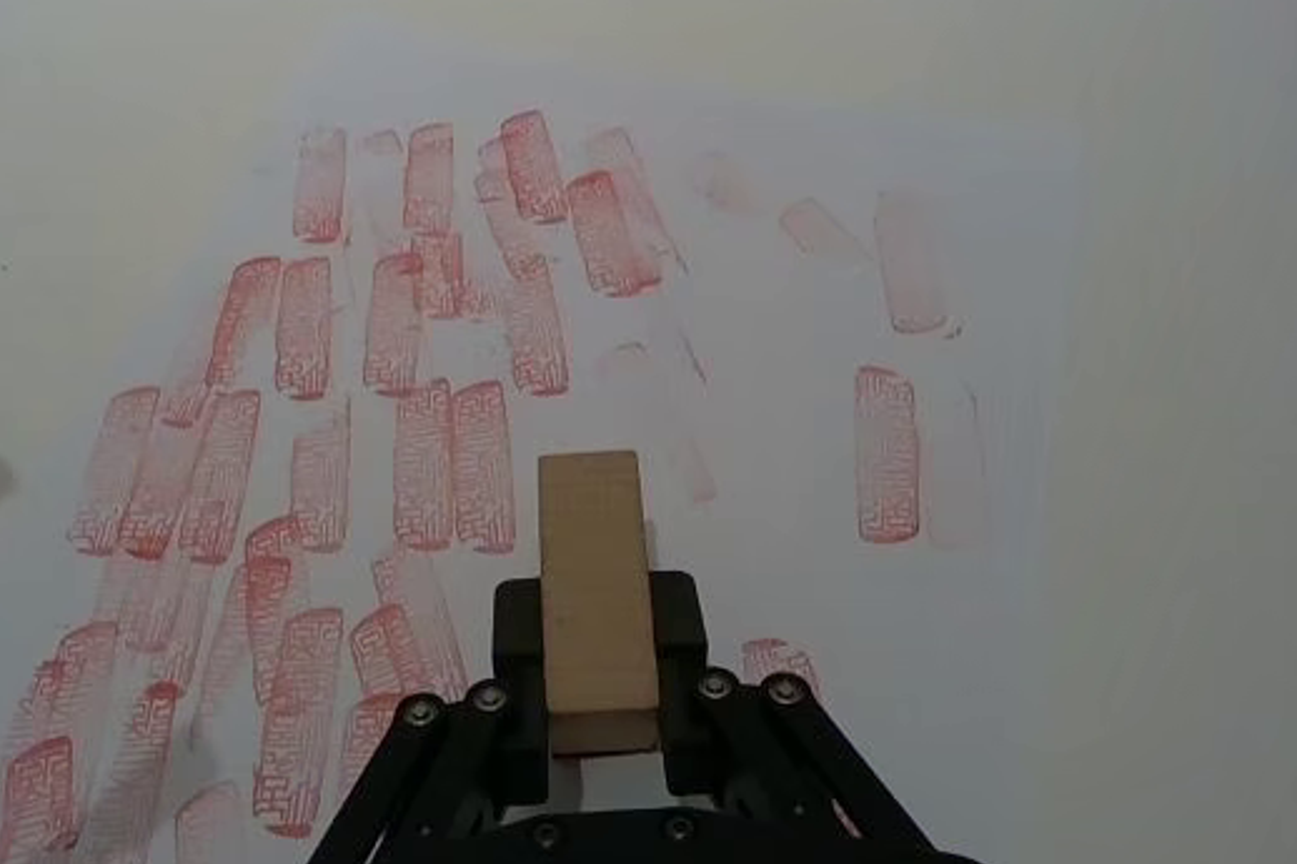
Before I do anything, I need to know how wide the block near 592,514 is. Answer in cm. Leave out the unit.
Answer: 1.8
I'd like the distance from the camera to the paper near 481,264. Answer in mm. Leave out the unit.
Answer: 217
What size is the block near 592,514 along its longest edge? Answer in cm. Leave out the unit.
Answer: 4.9
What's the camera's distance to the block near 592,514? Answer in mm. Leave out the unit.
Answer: 169
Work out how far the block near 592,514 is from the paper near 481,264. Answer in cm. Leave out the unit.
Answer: 7.2
